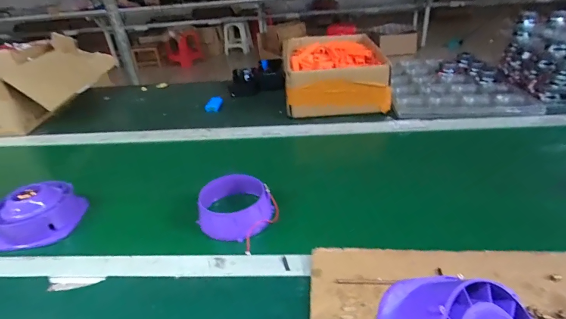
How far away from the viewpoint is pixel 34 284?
49.8 centimetres

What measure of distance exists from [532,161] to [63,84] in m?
1.31

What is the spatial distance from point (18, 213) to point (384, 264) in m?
0.61

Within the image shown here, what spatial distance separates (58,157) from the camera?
1.00m

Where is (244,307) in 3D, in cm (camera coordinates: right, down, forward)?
(-5.0, 19.1, 43.8)

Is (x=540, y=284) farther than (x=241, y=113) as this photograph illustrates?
No

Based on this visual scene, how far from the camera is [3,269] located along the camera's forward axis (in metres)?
0.53

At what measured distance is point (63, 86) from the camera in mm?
1059

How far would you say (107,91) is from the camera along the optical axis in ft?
3.87

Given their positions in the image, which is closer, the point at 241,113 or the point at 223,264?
the point at 223,264

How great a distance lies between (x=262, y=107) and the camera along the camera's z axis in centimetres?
100.0

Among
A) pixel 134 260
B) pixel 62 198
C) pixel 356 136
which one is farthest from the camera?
pixel 356 136

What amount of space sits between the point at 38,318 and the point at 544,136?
99.6cm

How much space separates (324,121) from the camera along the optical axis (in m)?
0.91

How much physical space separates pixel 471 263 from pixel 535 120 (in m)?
0.59

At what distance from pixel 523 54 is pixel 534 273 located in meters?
0.86

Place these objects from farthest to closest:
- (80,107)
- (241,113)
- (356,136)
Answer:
(80,107)
(241,113)
(356,136)

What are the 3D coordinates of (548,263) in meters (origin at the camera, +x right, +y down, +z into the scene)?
(0.341, 0.133, 0.434)

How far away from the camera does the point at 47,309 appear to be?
0.47 metres

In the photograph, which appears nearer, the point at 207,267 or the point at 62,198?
the point at 207,267

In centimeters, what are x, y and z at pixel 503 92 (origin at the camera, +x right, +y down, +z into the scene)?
(63.4, -19.4, 97.4)

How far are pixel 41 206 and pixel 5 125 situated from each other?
20.03 inches

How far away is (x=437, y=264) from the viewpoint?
1.528 ft
